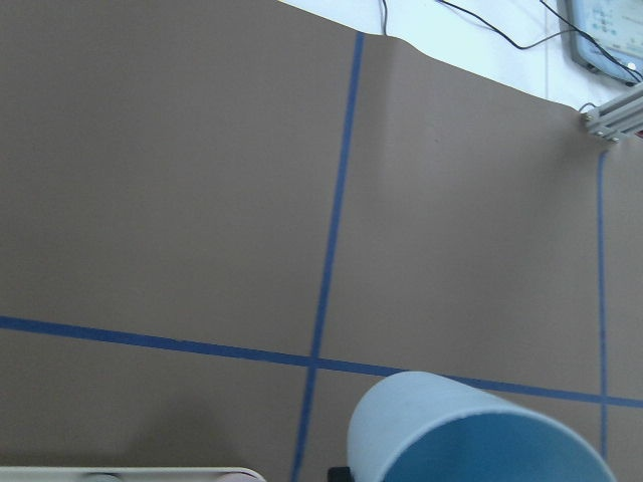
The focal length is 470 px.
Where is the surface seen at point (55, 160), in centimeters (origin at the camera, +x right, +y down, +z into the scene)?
(-24.0, -7.5, 42.1)

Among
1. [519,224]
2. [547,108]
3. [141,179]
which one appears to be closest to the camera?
[141,179]

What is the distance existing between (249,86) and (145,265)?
22.1 cm

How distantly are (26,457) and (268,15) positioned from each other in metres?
0.492

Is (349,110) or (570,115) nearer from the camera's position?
(349,110)

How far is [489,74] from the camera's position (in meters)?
0.787

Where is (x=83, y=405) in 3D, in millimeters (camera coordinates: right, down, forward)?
(-199, 135, 390)

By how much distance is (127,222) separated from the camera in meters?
0.432

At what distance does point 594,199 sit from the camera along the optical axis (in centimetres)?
66.2

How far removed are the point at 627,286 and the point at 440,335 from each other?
0.322 m

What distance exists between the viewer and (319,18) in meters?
0.557

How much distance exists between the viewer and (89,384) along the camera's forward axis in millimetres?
395

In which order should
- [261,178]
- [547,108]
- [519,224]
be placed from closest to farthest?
[261,178], [519,224], [547,108]

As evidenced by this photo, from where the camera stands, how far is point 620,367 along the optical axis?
2.023 ft

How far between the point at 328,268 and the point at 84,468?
278mm

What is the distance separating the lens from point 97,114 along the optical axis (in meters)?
0.443

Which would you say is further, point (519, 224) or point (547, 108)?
point (547, 108)

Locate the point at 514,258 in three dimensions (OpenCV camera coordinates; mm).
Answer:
(243, 19, 589)

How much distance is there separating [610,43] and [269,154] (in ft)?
2.492

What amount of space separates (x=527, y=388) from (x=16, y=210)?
1.865ft

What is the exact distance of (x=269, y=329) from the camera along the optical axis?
45.9cm

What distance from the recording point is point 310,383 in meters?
0.463

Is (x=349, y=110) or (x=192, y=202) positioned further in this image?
(x=349, y=110)
